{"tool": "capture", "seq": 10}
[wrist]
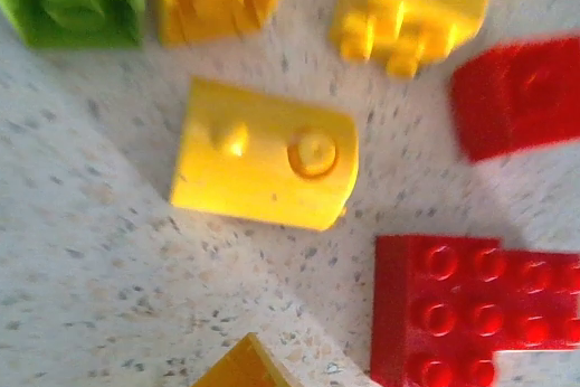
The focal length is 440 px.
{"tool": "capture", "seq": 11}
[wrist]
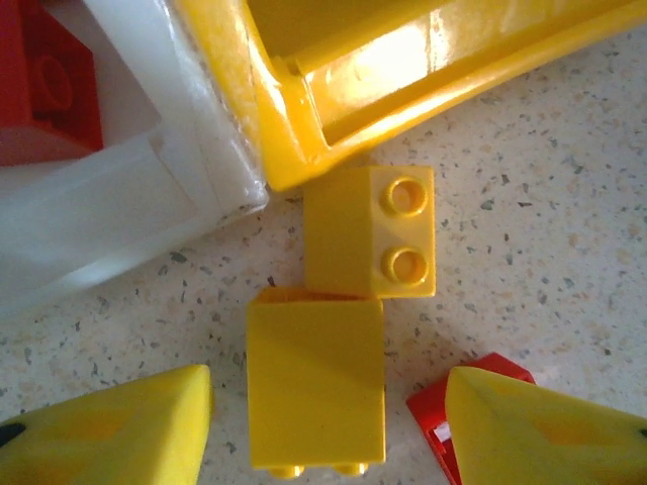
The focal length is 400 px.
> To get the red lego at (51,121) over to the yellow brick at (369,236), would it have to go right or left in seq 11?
Right
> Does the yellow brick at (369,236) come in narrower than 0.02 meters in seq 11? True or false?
False
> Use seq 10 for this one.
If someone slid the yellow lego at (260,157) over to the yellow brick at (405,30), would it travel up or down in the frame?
Up
